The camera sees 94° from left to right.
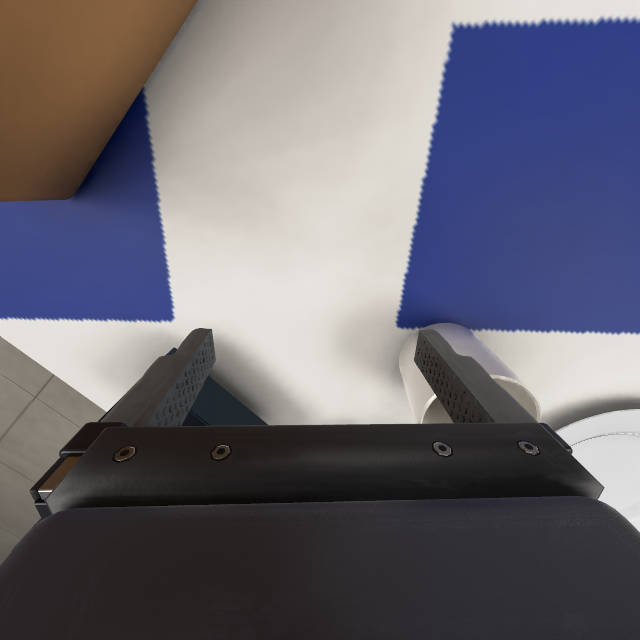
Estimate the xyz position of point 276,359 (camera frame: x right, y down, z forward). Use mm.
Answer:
(-47, 42, 318)

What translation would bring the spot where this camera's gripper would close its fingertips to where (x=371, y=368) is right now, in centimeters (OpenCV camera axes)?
(5.6, 3.8, 15.1)

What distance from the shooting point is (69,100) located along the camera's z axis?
7.38 inches

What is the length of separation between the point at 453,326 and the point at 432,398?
3.69 inches

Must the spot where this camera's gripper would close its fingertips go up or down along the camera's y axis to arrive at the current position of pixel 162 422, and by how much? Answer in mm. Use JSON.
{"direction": "down", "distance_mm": 21}

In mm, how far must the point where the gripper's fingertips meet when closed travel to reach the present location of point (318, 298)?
129

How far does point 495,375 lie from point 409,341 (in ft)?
0.313

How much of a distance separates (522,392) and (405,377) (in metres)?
0.088

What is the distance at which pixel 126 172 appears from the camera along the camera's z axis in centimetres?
25.4

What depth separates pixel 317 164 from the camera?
0.793 ft

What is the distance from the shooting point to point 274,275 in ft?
0.922

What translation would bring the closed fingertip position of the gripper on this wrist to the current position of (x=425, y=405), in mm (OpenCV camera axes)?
(78, 48, 50)

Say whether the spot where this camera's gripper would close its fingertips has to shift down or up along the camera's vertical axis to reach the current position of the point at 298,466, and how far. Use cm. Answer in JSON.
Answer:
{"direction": "down", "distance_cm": 1.7}

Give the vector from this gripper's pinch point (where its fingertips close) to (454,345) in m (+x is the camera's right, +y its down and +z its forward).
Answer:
(0.112, 0.007, 0.079)

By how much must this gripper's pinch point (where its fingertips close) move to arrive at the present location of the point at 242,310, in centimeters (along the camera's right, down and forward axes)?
(-7.6, -2.3, 13.4)

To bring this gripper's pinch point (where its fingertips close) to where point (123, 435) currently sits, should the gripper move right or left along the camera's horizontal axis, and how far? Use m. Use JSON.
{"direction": "left", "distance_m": 0.045}

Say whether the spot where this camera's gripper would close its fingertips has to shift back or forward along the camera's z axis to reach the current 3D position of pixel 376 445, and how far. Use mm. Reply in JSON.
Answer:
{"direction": "back", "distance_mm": 94}

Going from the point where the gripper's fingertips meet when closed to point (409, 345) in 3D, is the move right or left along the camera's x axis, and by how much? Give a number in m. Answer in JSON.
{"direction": "right", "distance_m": 0.087}

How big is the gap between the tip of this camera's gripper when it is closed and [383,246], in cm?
14.1

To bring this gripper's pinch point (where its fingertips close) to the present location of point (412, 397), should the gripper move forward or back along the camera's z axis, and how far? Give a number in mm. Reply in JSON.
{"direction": "forward", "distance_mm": 77}
